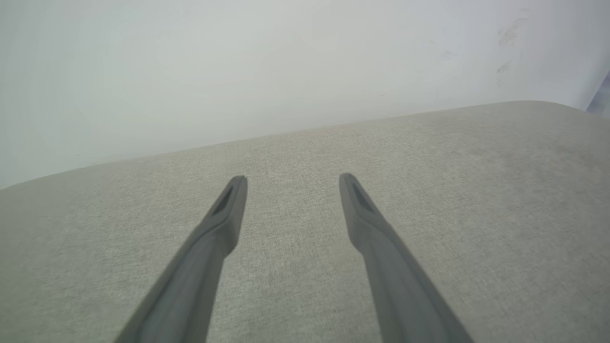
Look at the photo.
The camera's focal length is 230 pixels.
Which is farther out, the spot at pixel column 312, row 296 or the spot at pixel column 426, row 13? spot at pixel column 426, row 13
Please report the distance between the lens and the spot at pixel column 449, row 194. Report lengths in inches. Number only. 9.2
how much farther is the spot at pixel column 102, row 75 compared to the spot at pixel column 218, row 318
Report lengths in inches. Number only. 12.1
